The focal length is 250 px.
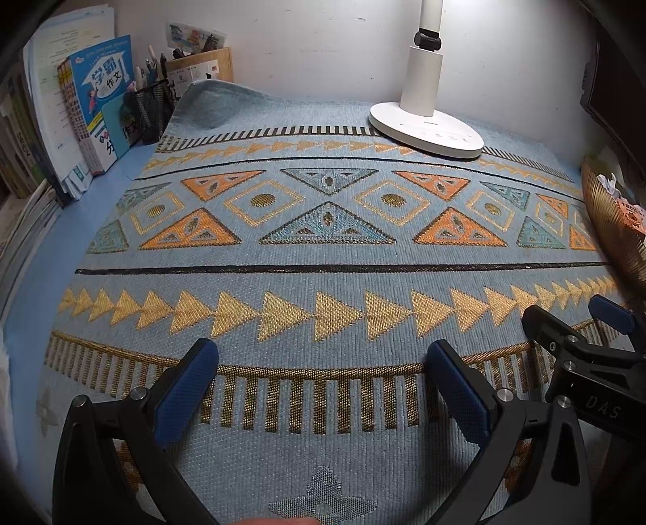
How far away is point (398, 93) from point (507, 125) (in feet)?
0.745

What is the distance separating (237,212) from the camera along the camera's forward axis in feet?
0.552

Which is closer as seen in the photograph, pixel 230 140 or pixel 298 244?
pixel 298 244

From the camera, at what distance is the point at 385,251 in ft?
0.480

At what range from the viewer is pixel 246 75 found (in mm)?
273

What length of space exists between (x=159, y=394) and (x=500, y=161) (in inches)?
15.25

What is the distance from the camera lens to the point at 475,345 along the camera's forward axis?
0.109m

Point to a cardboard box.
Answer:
[201,67]

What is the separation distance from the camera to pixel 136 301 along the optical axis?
0.406 ft

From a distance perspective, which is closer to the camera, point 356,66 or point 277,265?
point 277,265

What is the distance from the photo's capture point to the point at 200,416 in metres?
0.090

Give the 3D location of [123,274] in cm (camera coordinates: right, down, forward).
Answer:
(-13.9, 0.3, 13.6)

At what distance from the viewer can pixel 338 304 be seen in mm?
125

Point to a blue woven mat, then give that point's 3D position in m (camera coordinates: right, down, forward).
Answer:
(323, 278), at (0.002, 0.005, 0.135)

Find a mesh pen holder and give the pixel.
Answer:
(151, 108)

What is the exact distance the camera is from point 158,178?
0.680ft

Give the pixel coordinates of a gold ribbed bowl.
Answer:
[609, 225]

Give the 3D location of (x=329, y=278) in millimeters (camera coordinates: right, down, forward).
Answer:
(5, 5, 135)

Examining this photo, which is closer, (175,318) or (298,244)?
(175,318)

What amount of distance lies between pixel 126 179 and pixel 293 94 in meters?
0.264

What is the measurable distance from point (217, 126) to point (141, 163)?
11.4cm
